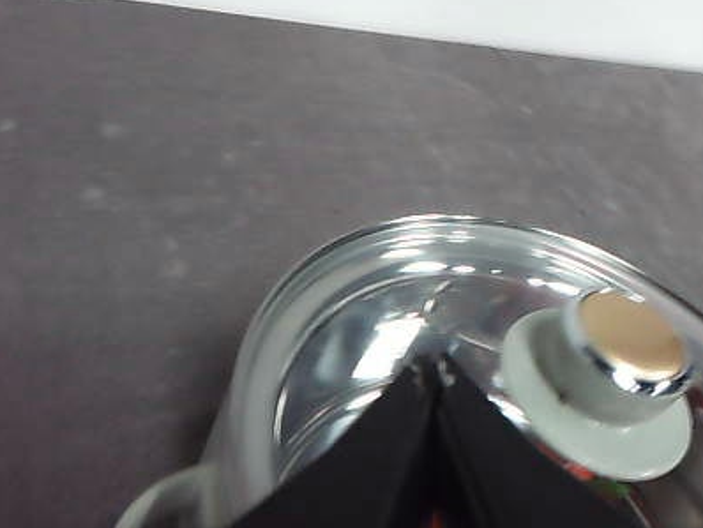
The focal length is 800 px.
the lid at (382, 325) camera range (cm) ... 35
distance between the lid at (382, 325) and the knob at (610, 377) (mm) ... 124
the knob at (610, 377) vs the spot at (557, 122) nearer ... knob at (610, 377)
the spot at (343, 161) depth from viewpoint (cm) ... 63
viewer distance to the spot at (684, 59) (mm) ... 982
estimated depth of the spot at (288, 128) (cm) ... 65
